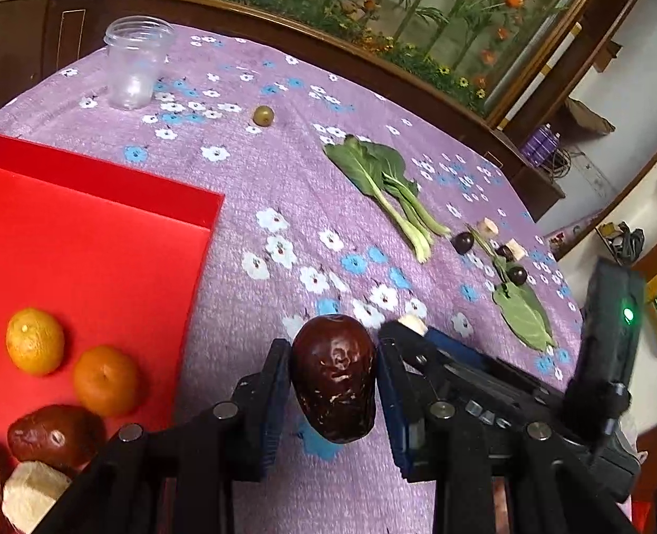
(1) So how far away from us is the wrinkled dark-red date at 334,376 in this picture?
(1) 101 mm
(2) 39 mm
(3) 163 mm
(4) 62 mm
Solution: (1) 101 mm
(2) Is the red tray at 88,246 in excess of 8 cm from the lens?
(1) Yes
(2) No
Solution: (1) Yes
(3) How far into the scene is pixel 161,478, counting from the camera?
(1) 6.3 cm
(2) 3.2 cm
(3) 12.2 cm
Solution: (1) 6.3 cm
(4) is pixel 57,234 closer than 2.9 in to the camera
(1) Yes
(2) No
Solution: (2) No
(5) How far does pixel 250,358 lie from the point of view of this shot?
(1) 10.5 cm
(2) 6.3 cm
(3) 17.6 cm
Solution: (3) 17.6 cm
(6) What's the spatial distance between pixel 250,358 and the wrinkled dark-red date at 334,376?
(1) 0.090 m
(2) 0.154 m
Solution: (1) 0.090 m
